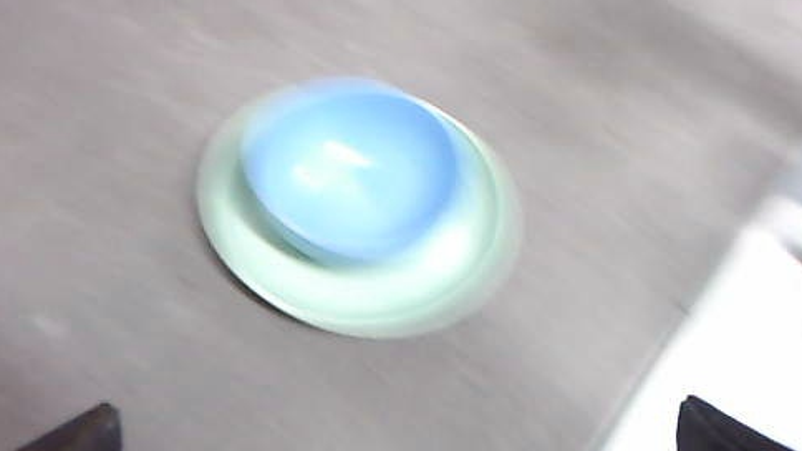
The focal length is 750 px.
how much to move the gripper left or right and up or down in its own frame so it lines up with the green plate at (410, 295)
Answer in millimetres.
right by 4 mm, then down by 131 mm
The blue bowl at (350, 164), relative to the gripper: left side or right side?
left
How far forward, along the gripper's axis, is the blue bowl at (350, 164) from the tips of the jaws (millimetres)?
approximately 409 mm
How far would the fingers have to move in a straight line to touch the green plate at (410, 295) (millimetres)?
approximately 357 mm
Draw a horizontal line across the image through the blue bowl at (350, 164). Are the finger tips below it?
yes
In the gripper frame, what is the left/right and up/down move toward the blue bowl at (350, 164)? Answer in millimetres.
left by 37 mm, then down by 65 mm
